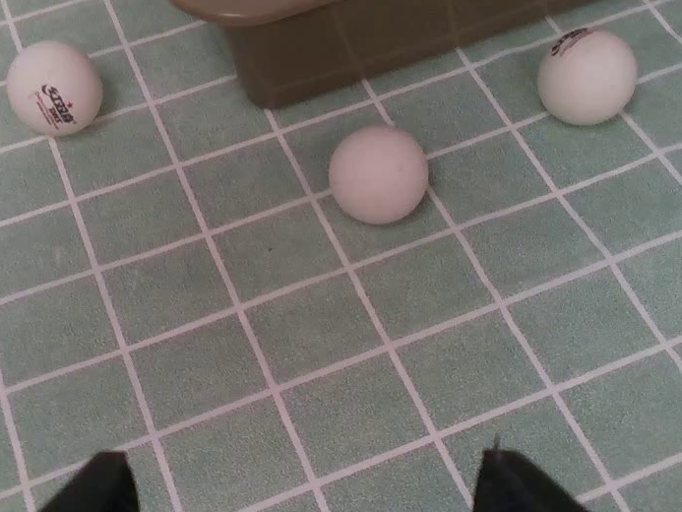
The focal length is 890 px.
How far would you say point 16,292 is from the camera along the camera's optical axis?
353mm

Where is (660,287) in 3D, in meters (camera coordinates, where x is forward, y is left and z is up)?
(0.359, -0.125, -0.012)

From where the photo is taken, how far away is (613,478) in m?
0.317

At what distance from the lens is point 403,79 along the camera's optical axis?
16.40 inches

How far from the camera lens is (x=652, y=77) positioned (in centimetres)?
41.8

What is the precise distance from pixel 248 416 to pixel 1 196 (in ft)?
0.494

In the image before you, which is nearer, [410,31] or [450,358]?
[450,358]

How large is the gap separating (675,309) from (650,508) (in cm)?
8.2

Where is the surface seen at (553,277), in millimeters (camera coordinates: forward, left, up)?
(361, -84, -9)

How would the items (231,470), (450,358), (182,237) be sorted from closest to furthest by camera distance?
(231,470) < (450,358) < (182,237)

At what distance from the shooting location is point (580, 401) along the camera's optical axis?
0.333 meters

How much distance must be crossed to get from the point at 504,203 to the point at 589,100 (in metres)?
0.054

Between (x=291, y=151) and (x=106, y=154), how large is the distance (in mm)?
82

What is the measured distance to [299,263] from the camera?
1.190 feet

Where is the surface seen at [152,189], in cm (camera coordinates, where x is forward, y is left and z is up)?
(38.2, 8.2, 2.9)

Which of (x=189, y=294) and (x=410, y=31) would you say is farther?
(x=410, y=31)

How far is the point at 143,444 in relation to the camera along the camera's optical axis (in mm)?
319

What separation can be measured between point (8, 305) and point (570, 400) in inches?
8.70

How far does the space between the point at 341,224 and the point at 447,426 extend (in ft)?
0.318

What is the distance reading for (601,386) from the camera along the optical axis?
33.6 centimetres

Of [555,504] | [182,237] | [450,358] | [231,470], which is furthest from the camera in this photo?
[182,237]

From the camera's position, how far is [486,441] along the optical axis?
12.73 inches

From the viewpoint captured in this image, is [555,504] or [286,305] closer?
[555,504]
